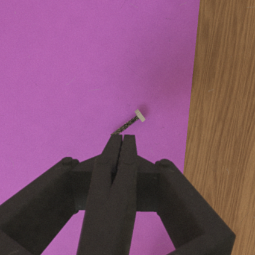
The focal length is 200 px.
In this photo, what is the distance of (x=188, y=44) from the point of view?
0.174 m

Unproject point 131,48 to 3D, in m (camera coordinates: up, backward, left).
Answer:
(0.072, -0.178, -0.004)

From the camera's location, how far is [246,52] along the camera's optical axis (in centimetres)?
17.1

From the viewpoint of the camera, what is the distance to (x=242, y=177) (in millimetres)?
180

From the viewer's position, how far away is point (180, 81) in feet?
0.580

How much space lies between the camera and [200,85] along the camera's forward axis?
17.6cm

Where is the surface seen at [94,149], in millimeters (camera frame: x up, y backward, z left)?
(-20, -187, 31)

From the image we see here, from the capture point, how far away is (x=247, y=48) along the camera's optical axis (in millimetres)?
171

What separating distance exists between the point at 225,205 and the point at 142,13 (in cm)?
19.4

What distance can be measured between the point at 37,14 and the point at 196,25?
0.145 m

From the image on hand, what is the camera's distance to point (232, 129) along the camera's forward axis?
17.7 cm

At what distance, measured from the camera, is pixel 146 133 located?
0.599 ft

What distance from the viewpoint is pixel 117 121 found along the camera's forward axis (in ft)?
0.603

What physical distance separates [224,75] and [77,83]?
13.5 cm

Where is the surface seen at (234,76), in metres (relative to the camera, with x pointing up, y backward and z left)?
(0.047, -0.173, -0.098)
